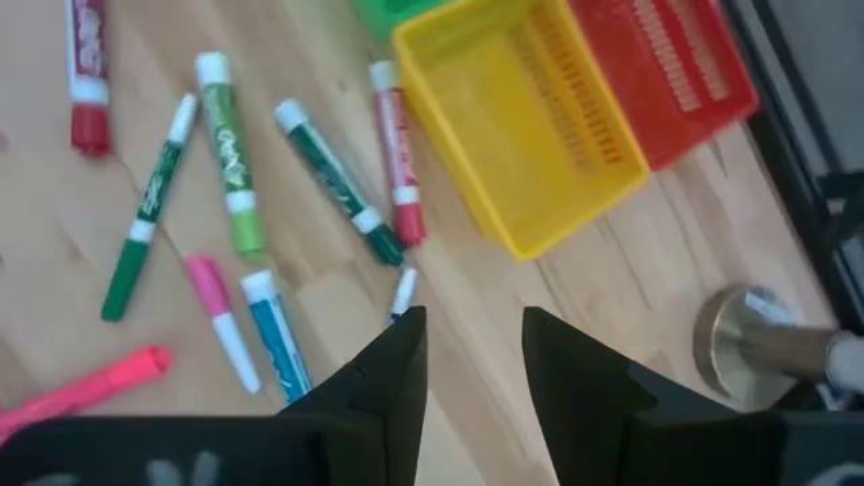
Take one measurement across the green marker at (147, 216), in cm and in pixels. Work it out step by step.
Actual size ~ 13.5 cm
Endpoints: (110, 320), (191, 94)
Size in pixels = sqrt((191 - 110)**2 + (320 - 94)**2) = 240 px
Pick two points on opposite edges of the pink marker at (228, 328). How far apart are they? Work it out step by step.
Actual size ~ 8.6 cm
Endpoints: (196, 256), (257, 392)
Size in pixels = sqrt((257 - 196)**2 + (392 - 256)**2) = 149 px
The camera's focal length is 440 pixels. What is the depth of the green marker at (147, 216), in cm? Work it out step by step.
Depth = focal length * actual size / size in pixels = 440 * 13.5 / 240 = 24.8 cm
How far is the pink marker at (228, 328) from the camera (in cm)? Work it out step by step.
Depth = focal length * actual size / size in pixels = 440 * 8.6 / 149 = 25.4 cm
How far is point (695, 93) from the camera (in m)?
0.33
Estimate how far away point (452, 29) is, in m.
0.27
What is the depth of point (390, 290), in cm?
28.7
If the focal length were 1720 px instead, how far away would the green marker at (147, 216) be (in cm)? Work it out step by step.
Depth = focal length * actual size / size in pixels = 1720 * 13.5 / 240 = 96.8 cm
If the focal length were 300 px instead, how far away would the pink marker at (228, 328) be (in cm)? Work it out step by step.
Depth = focal length * actual size / size in pixels = 300 * 8.6 / 149 = 17.3 cm
